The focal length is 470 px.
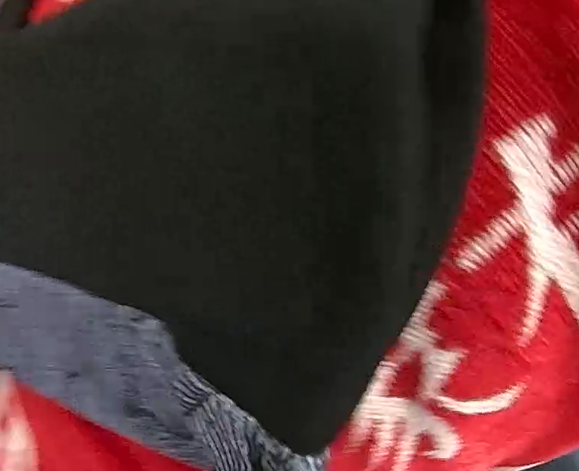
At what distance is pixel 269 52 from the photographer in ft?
0.346

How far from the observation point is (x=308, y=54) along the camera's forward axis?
0.330 ft

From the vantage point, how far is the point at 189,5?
0.375 feet

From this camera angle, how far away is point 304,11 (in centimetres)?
9.8
